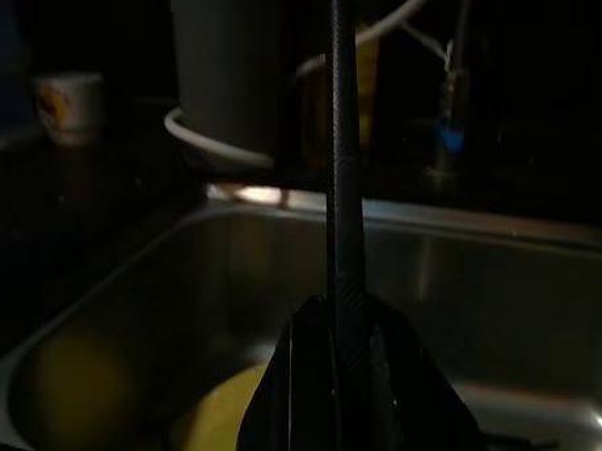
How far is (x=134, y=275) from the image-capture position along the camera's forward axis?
446 millimetres

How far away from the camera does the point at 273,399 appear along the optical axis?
2.97 inches

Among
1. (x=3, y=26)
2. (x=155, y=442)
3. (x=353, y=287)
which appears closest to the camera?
(x=353, y=287)

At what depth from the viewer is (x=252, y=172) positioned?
547mm

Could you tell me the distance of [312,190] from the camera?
540 millimetres

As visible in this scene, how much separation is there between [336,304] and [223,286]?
1.538ft

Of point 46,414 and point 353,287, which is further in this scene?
point 46,414

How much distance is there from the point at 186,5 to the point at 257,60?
0.081m

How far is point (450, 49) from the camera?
0.500 metres

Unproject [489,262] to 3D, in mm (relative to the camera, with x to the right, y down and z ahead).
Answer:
(174, 34, 490)

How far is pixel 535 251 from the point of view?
47.7 cm

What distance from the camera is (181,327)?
51.8 centimetres

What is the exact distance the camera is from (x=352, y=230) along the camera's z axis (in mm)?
100

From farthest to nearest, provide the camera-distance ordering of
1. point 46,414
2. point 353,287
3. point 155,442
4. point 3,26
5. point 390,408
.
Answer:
point 3,26 > point 155,442 > point 46,414 > point 353,287 > point 390,408

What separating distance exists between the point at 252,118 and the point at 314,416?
0.486 metres

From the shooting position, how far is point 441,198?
0.511 metres

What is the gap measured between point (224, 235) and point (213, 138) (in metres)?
0.099

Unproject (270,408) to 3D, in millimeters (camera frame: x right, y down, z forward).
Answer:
(-4, 26, 74)

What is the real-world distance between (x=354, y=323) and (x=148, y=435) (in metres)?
0.440

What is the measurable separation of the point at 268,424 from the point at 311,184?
1.562 feet

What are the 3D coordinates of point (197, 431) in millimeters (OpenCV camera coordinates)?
(-93, 185, 472)

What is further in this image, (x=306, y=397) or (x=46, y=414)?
(x=46, y=414)

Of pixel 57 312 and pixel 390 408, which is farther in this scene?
pixel 57 312
